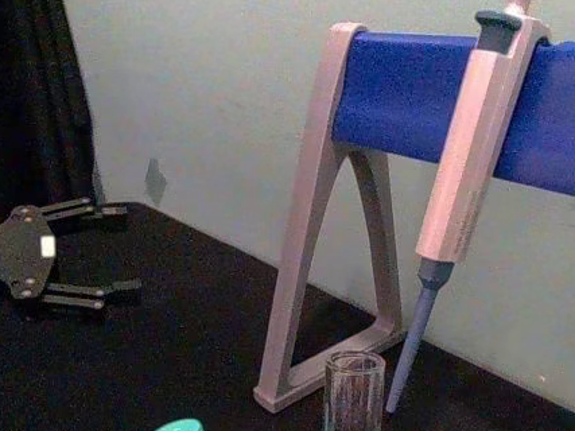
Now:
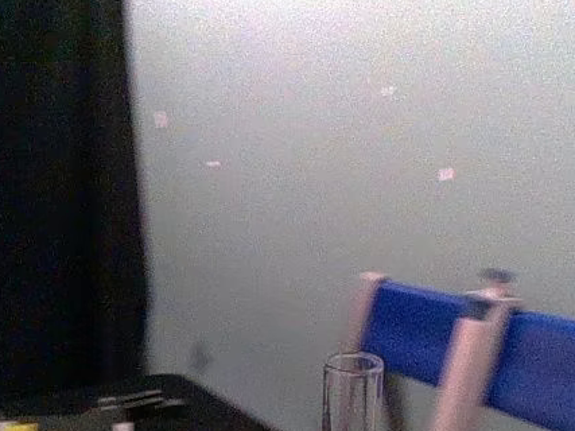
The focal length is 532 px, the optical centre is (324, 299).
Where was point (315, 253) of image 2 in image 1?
[276, 30]
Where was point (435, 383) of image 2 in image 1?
[430, 157]
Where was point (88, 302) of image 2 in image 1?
[18, 122]
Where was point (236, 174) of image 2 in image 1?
out of view
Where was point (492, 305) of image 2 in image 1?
[512, 26]
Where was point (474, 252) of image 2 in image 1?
out of view
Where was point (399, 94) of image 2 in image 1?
out of view
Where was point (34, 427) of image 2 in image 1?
out of view
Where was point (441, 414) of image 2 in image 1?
[439, 187]
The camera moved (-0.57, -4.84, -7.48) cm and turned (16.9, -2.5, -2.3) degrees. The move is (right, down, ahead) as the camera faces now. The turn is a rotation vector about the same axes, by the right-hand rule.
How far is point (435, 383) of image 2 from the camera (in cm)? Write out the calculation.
Same point in image 1: (430, 157)
Lens distortion: small
Without the rotation = (430, 157) rotated by (-16.9, 2.5, 2.3) degrees = (453, 321)
Shift in y = 321 − 383 = -62 px
Pixels from centre = 321 − 299 = 22 px
Depth = (focal length × move down − pixels from centre × move ahead) ÷ shift = (532 × (-4.84) − 22 × (-7.48)) ÷ (-62) = (-2574.88 − (-164.56)) ÷ (-62) = -2410.32 ÷ (-62) = 38.9 cm
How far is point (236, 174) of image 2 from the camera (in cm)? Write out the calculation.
Same point in image 1: out of view, so can't triangulate
Depth by eye ≈ 77.5 cm
